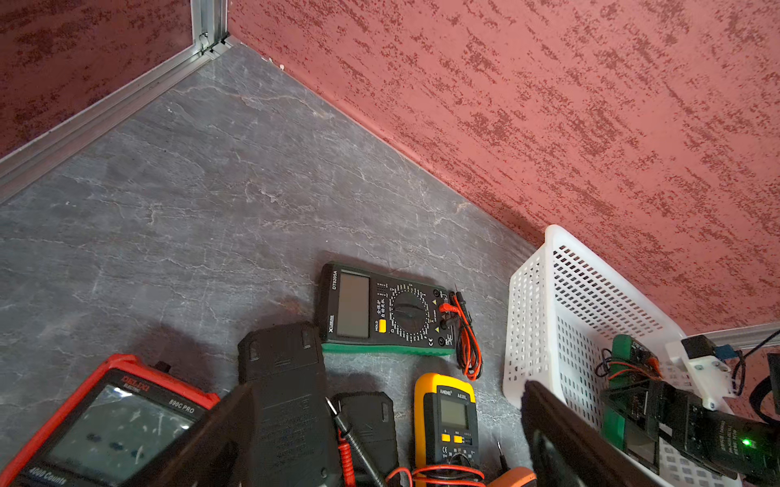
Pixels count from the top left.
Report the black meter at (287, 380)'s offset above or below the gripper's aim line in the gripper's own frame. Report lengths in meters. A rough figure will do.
You'd move 0.10 m down.
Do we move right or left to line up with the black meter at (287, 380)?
Should be left.
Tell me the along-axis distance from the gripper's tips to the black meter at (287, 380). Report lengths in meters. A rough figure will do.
It's 0.08 m.
